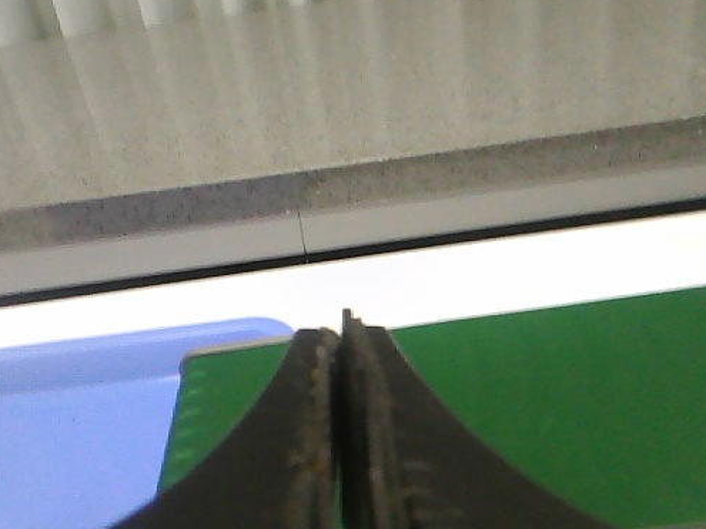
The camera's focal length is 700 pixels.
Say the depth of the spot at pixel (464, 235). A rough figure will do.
24 in
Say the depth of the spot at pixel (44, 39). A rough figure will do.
40 in
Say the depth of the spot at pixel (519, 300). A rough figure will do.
21 in
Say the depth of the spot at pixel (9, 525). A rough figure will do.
16 in
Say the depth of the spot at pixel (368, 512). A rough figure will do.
3 in
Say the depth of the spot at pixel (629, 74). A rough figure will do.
25 in
